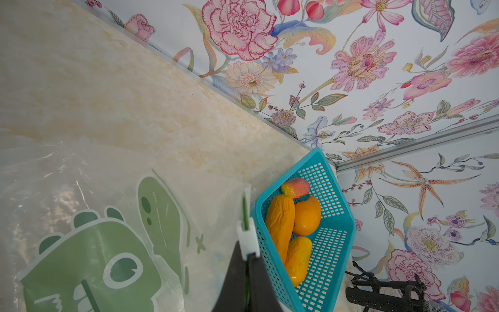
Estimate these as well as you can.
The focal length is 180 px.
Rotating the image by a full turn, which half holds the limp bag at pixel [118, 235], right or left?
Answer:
Left.
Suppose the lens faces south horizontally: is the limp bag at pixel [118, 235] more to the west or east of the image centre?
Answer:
East.
